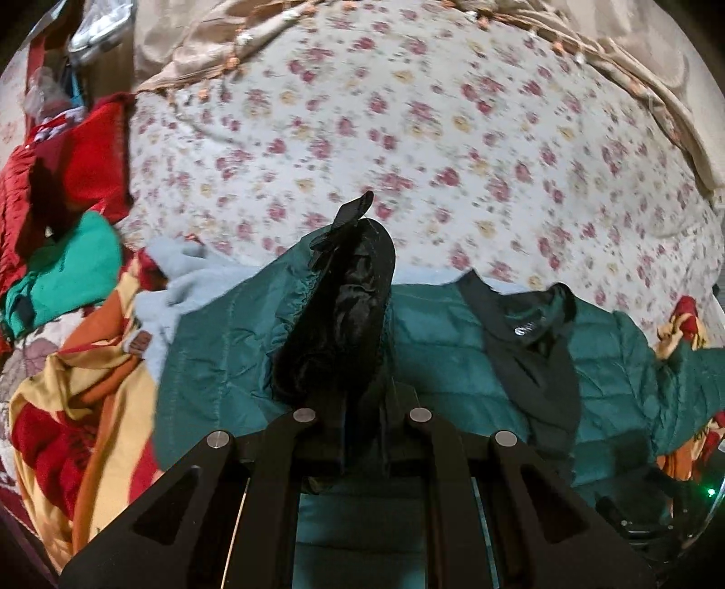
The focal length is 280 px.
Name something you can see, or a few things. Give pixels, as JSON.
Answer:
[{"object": "patterned blanket", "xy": [77, 399]}]

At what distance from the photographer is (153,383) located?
0.867ft

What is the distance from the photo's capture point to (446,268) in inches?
13.70

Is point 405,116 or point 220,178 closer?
point 405,116

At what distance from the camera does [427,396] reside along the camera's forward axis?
24.3cm

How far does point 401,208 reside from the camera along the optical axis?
1.154 ft

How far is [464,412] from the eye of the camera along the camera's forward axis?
23.1 centimetres

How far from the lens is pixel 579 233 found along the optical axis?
32.9 cm

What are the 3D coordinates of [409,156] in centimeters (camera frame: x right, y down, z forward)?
(6.7, -18.7, 33.5)

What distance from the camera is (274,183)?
0.377 meters

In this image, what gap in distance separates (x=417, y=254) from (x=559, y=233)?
0.224m

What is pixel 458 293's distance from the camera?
30.0 cm

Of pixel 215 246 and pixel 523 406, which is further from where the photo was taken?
pixel 215 246

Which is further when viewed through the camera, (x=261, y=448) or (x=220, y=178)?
(x=220, y=178)

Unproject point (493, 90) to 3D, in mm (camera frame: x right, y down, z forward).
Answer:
(191, -295, 284)

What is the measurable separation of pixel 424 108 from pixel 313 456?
1.308ft

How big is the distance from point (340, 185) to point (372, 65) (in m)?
0.194

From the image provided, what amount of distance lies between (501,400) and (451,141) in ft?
1.058
